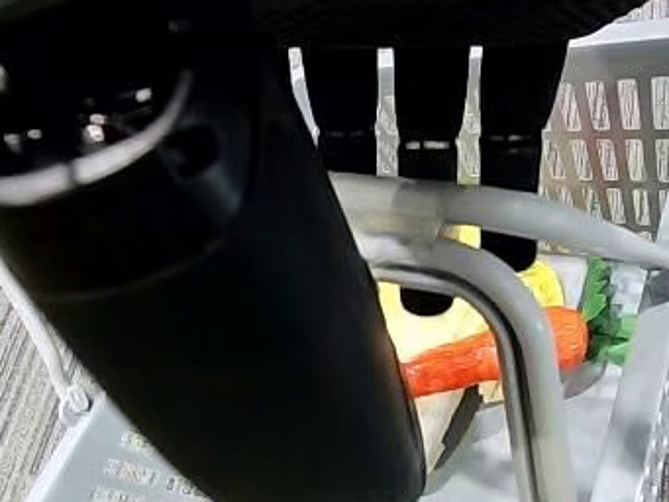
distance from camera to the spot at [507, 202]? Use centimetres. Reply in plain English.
Looking through the camera, the spot at [507, 202] is about 12.4 cm away.
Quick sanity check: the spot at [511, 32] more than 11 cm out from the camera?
No
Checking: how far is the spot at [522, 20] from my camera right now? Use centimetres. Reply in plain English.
Along the camera's viewing axis, the spot at [522, 20] is 7.1 cm out.
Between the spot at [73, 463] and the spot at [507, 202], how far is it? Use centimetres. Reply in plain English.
A string stretched from the spot at [507, 202] to the spot at [73, 463] would measure 31.1 cm.
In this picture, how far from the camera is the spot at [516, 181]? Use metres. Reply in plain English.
Looking through the camera, the spot at [516, 181] is about 0.144 m away.
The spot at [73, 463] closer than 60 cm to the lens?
Yes
